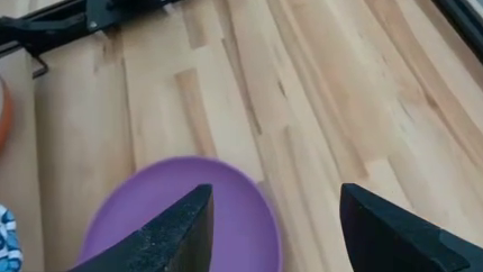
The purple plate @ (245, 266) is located 9.5 in from the end effector's fingertips.
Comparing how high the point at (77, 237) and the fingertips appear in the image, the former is lower.
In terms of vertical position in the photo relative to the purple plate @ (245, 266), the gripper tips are further up.
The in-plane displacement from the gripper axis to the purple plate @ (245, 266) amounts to 0.5 in to the left and 6.8 in down.
